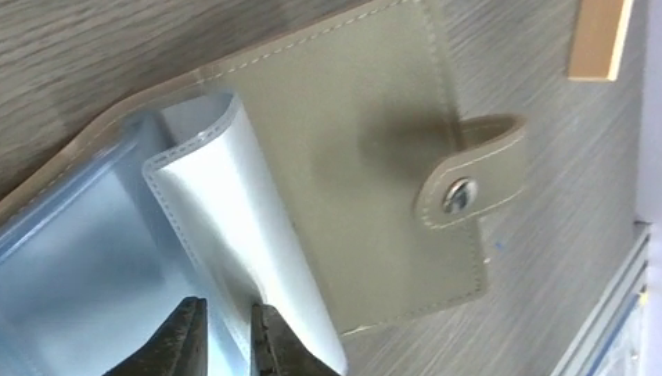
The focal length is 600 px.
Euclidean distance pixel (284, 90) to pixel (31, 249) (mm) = 93
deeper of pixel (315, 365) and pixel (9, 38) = pixel (9, 38)
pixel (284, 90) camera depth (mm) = 187
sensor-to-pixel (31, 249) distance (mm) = 122
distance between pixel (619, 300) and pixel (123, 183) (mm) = 546
